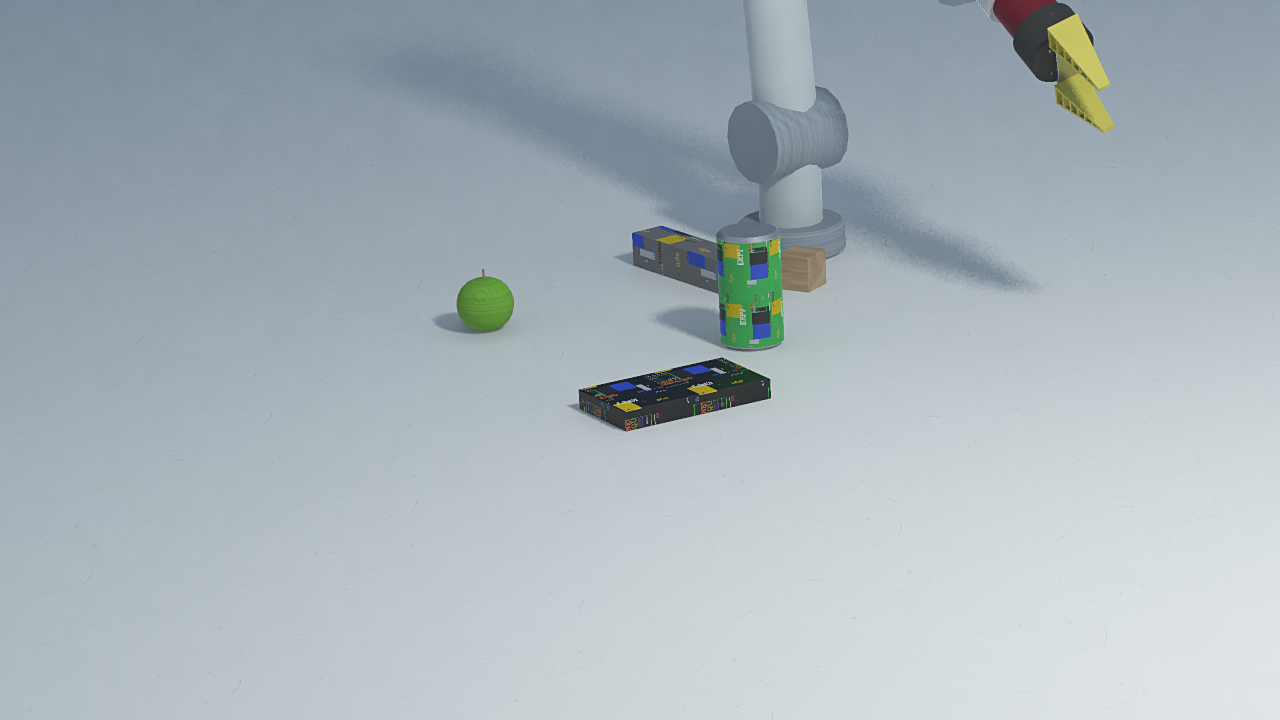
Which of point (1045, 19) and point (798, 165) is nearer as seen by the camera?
point (1045, 19)

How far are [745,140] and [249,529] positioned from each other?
0.977m

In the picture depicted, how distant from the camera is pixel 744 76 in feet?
19.262

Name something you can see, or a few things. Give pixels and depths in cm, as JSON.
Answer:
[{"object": "can", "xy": [750, 286], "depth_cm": 472.1}, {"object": "block", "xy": [803, 268], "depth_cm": 493.3}]

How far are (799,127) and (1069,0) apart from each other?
1.266 metres

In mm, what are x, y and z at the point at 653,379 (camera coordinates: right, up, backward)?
(13, -19, -4601)

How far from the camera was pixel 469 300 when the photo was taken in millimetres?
4832

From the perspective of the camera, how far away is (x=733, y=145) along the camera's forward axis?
16.606 ft

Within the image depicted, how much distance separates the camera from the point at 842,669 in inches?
152.64

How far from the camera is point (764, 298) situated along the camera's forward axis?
4.728 metres

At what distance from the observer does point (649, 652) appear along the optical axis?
3936mm

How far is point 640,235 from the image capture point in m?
5.046

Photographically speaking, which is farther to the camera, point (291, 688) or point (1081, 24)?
point (1081, 24)

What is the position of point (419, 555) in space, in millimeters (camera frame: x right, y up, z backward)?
(-201, -178, -4198)

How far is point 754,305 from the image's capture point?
472.7 centimetres

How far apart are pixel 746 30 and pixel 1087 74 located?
0.550m

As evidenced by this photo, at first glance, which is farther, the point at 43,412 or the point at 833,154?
the point at 833,154

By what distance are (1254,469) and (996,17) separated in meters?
0.643
